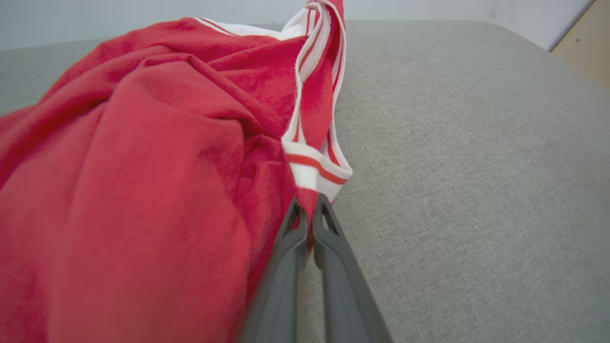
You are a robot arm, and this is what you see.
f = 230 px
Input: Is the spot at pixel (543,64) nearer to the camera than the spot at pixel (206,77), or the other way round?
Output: the spot at pixel (206,77)
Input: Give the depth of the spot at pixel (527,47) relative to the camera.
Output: 14.0 inches
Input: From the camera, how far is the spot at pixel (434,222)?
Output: 5.8 inches
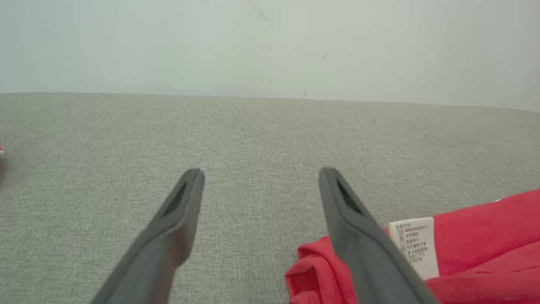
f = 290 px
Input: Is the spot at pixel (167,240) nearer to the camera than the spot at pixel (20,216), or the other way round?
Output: the spot at pixel (167,240)
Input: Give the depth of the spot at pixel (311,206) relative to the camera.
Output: 9.1 inches
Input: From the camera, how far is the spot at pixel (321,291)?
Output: 6.2 inches
